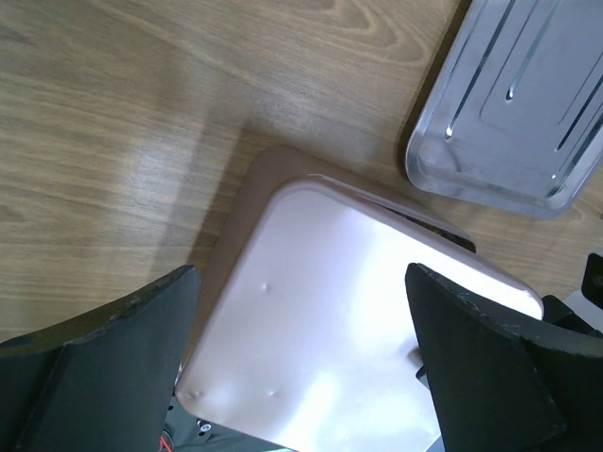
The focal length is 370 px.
Of the pair the spot at pixel (464,210) and the spot at pixel (350,199), the one farther out is the spot at pixel (464,210).
Along the optical axis, the spot at pixel (464,189) is offset behind the spot at pixel (73,123) by 13.0 centimetres.
The z-distance from the camera to the spot at pixel (570,142) is 35.8 centimetres.
The spot at pixel (433,106) appears at a camera distance of 26.9 centimetres.
The camera sees the spot at pixel (489,34) at a depth of 26.2 centimetres.
